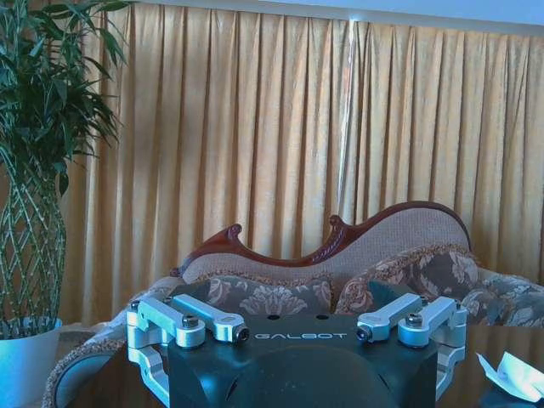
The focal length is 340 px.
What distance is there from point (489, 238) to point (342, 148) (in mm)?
1320

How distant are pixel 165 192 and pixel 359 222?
4.663ft

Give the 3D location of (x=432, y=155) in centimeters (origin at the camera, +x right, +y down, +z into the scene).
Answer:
(119.7, -40.1, 250.9)

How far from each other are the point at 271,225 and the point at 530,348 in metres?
1.873

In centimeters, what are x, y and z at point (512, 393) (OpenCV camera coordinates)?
(32.1, 24.8, 44.6)

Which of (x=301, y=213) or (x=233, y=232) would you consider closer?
(x=233, y=232)

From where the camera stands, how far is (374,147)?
2475 millimetres

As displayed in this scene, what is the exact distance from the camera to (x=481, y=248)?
8.296 feet

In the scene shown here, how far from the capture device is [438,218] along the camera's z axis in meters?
1.897

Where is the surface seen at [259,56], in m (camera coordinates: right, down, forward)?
(-0.097, -1.081, 2.373)

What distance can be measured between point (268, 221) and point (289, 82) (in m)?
1.011

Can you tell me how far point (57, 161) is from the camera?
5.526ft

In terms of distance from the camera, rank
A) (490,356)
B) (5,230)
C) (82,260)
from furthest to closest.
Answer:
(82,260) > (5,230) > (490,356)

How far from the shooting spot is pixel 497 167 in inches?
99.06

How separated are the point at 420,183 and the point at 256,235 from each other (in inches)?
50.93

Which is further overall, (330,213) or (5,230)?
(330,213)

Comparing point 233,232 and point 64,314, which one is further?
point 64,314

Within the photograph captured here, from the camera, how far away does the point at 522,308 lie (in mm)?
1253

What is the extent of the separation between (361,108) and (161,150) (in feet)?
4.848

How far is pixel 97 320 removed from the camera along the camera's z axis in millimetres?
2387

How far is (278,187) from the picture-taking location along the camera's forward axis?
2411 mm

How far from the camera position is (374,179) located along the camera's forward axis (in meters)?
2.490

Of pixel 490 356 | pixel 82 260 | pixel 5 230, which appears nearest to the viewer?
pixel 490 356
